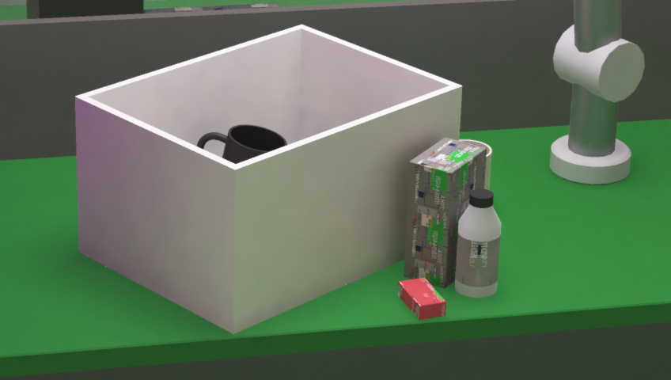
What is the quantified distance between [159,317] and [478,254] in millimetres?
407

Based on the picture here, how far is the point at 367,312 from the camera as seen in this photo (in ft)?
8.61

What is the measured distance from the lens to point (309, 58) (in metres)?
2.91

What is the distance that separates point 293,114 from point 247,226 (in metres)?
0.46

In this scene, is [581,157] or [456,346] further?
[456,346]

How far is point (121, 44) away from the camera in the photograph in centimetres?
312.3

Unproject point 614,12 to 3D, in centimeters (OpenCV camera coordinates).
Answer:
(38.5, -24.5, 290.0)

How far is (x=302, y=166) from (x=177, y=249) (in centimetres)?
19.0

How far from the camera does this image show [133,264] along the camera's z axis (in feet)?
8.77

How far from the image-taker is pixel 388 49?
3.22m

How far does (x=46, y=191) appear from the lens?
2917 millimetres

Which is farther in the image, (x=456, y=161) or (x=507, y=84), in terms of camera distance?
(x=507, y=84)

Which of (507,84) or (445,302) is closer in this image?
(445,302)

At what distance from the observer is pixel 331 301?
2.65m

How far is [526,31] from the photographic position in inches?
128.30

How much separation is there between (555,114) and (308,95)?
555mm

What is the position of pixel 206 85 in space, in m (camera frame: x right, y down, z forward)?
(-0.172, -0.140, 2.807)
